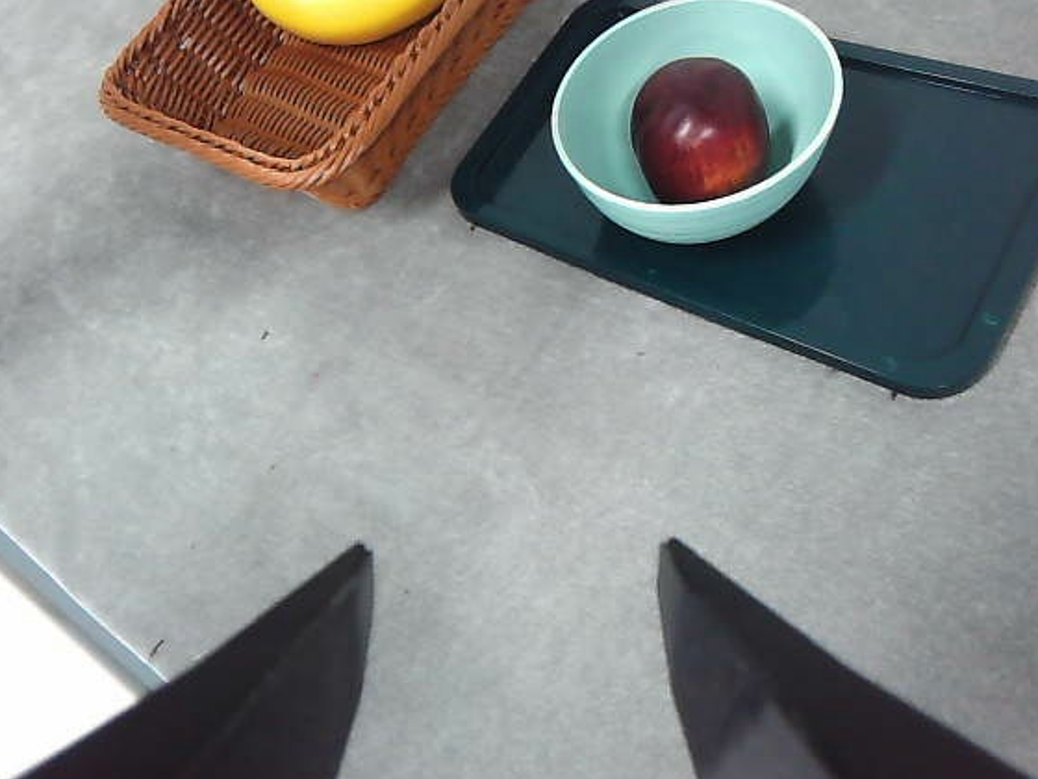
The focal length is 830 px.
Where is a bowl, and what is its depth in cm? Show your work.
Location: (766, 38)
Opposite edges: (601, 209), (796, 14)
Apparent size = √((796 - 601)² + (209 - 14)²) = 276 px
Real size ≈ 12.1 cm
Depth = focal length · real size / apparent size = 830 · 12.1 / 276 = 36.4 cm
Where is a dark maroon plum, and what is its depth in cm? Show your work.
Location: (701, 128)
Opposite edges: (632, 144), (764, 112)
Apparent size = √((764 - 632)² + (144 - 112)²) = 136 px
Real size ≈ 5.6 cm
Depth = focal length · real size / apparent size = 830 · 5.6 / 136 = 34.2 cm
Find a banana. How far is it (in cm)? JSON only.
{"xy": [362, 4], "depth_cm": 47.0}
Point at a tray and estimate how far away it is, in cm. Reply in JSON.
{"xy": [894, 273], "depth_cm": 35.1}
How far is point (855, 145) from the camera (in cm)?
38.7
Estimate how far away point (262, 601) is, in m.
0.36
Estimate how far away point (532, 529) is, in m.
0.35
